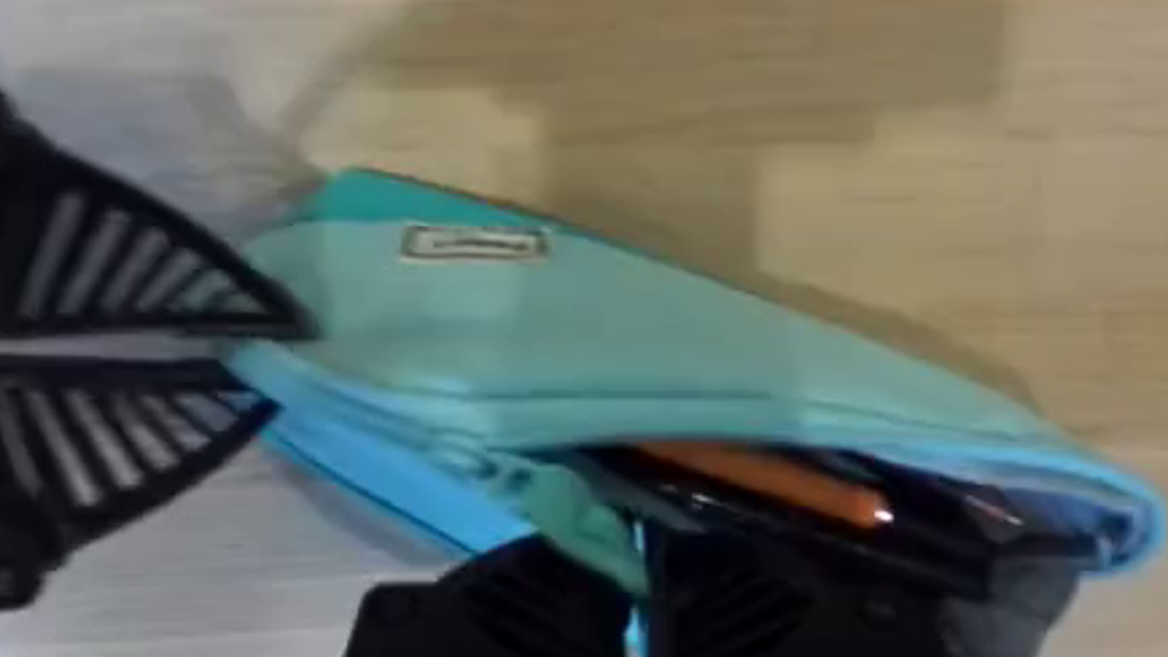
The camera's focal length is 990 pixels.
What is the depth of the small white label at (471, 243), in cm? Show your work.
Real size ≈ 3.2 cm
Opposite edges: (405, 243), (544, 243)
Apparent size = 544 - 405 = 139 px
Distance from the camera = focal length × real size / apparent size = 990 × 3.2 / 139 = 22.8 cm
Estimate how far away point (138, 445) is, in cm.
18.7
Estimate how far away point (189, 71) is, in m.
0.252
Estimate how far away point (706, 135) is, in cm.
26.8
